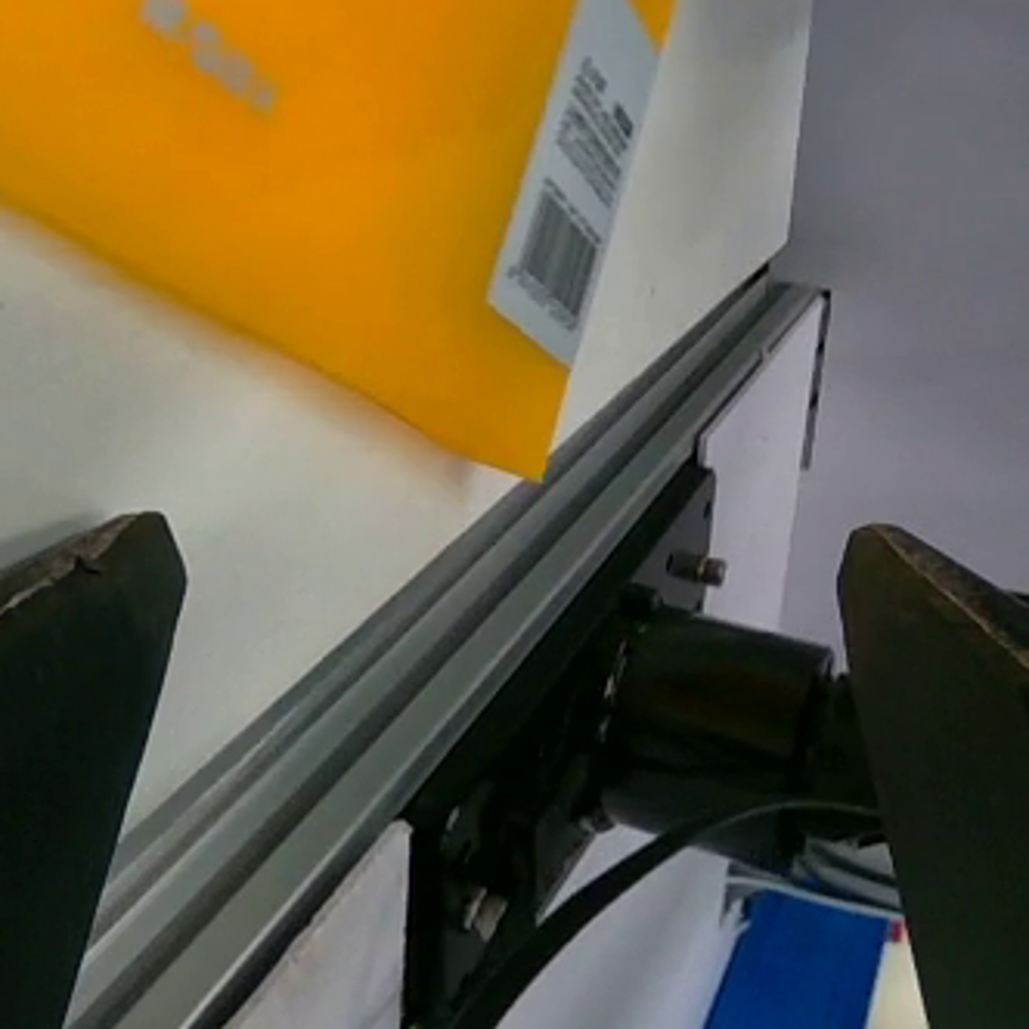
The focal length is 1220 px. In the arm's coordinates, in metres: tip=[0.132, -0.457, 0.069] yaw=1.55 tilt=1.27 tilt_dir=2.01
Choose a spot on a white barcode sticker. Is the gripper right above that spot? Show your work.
White barcode sticker: pixel (565, 209)
Where the gripper would land: (184, 484)
Gap right in the image ≈ 0.107 m
Gap up in the image ≈ 0.010 m
Image right, in the arm's axes = (cos(yaw), sin(yaw)) = (cos(1.55), sin(1.55)) = (0.021, 1.000)
Image up, in the arm's axes = (-sin(yaw), cos(yaw)) = (-1.000, 0.021)
Move = gap right * image right + gap up * image up = 0.107 * (0.021, 1.000) + 0.010 * (-1.000, 0.021) = (-0.008, 0.107) m
Goal = tip + move = (0.132, -0.457) + (-0.008, 0.107) = (0.124, -0.350) m
Distance to move = sqrt((-0.008)^2 + 0.107^2) = 0.107 m
Lined up (within 0.02 m)? 0.107 >= 0.02, so no
